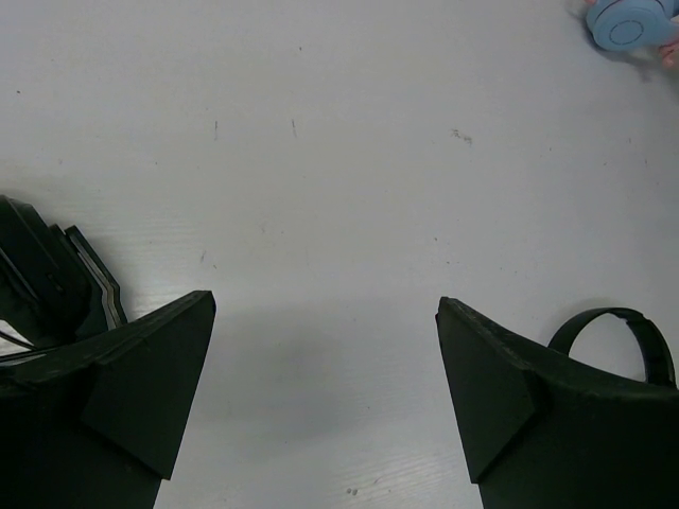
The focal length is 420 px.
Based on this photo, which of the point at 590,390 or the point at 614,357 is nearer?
the point at 590,390

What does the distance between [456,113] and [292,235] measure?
0.221 m

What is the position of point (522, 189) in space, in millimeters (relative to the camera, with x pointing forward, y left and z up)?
(438, -193, 73)

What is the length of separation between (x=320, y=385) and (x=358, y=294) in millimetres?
79

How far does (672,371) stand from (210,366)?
46.8cm

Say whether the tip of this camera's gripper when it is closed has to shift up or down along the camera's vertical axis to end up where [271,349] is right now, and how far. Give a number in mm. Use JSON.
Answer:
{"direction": "down", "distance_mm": 52}

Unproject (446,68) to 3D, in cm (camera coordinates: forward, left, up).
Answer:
(42.9, -11.0, 19.7)

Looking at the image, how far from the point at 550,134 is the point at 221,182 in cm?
37.0

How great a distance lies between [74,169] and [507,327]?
15.20 inches

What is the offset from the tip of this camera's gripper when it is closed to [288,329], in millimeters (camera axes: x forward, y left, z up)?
(174, 34, -38)

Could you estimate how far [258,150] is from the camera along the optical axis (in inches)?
13.37

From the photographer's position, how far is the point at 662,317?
48.3 cm

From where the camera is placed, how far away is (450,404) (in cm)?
36.3

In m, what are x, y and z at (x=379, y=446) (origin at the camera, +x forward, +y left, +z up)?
(0.333, -0.032, -0.151)

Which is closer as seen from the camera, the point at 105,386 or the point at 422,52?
the point at 105,386

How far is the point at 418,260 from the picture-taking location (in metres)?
0.376

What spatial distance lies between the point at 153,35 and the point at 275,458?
0.338 metres

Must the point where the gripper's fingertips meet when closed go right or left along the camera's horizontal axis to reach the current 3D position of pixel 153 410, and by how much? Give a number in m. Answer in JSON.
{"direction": "left", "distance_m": 0.041}

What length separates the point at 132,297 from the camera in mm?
287

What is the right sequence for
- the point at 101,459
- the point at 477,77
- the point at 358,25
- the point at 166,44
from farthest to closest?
the point at 477,77 → the point at 358,25 → the point at 166,44 → the point at 101,459

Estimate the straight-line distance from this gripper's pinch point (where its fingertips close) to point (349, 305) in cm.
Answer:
19.7

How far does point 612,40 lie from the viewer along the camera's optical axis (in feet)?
1.649

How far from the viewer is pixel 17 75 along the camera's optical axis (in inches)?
11.25

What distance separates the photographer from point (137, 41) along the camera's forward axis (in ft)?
1.049

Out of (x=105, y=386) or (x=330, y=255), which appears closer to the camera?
(x=105, y=386)

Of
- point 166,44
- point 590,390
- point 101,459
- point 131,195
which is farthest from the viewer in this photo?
point 166,44

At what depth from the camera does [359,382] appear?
336mm
